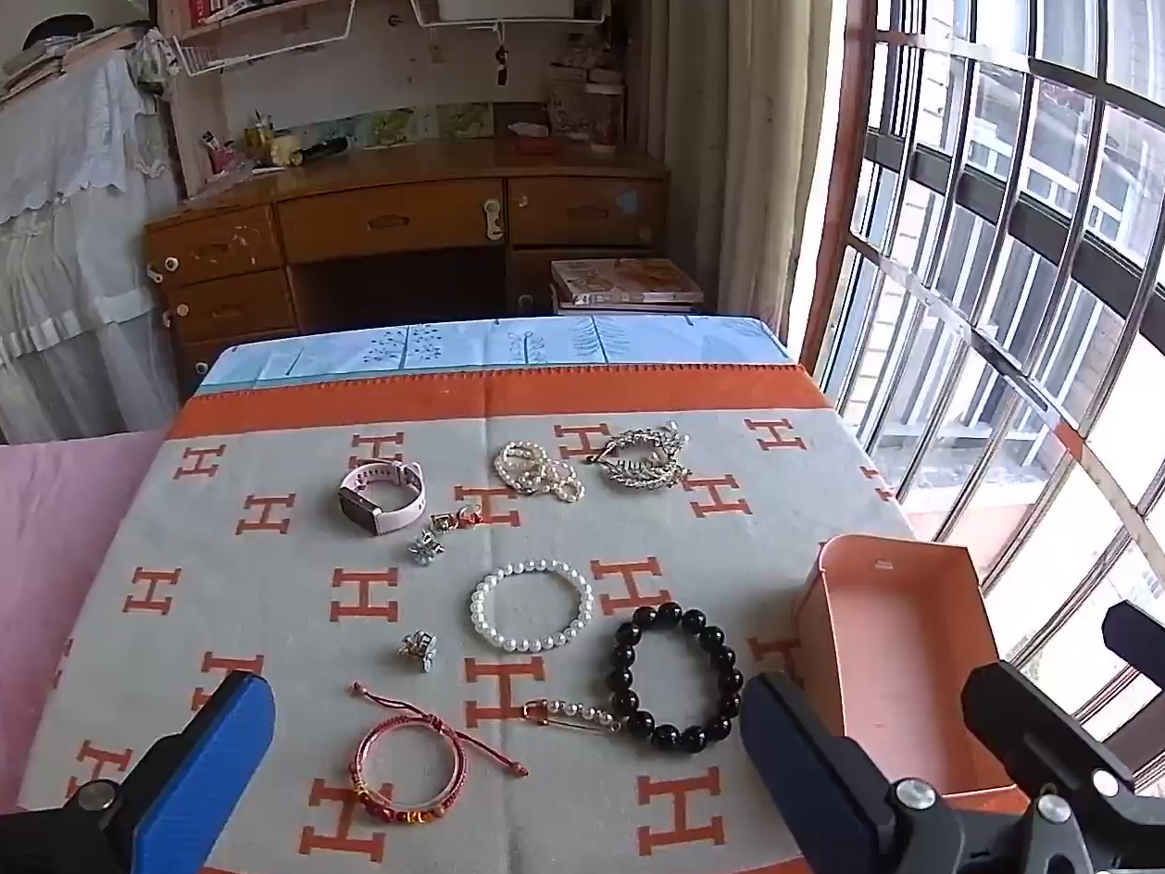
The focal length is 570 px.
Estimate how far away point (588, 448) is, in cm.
46.8
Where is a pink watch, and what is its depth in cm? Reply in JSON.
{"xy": [371, 517], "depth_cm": 39.6}
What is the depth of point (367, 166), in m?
1.18
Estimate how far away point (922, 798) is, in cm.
6.2
